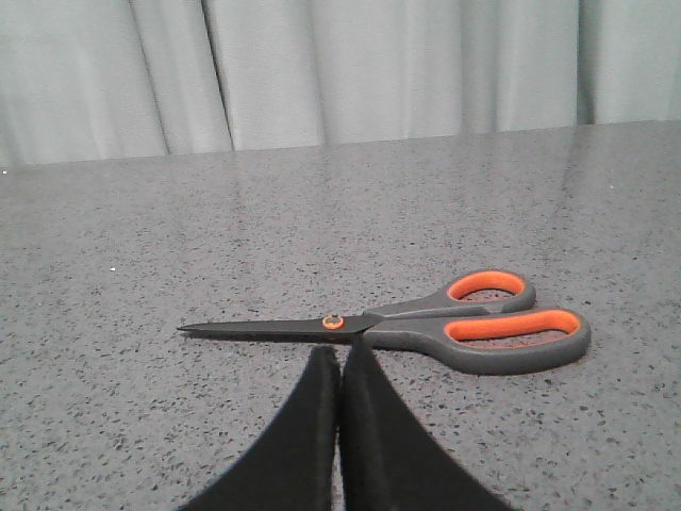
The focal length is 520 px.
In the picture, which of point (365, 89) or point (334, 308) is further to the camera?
point (365, 89)

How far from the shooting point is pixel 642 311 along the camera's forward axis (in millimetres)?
273

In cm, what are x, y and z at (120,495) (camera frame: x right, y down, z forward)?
(-7.9, 9.3, 18.9)

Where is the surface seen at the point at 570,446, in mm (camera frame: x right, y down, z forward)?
(86, 79, 198)

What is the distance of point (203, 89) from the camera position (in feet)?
1.847

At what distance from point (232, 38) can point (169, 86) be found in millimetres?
88

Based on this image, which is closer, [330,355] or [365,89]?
[330,355]

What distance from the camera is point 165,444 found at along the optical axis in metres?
0.210

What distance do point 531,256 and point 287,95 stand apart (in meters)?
0.341

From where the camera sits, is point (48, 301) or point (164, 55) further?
point (164, 55)

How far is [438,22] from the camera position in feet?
1.793

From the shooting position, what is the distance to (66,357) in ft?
0.872

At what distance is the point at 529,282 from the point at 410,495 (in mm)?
240

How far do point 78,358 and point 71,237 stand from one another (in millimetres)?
168

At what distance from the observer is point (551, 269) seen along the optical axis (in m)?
0.317

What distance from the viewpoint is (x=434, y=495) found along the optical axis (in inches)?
2.52

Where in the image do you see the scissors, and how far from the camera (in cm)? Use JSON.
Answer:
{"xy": [426, 325], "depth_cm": 25.5}

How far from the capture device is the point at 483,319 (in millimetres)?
257
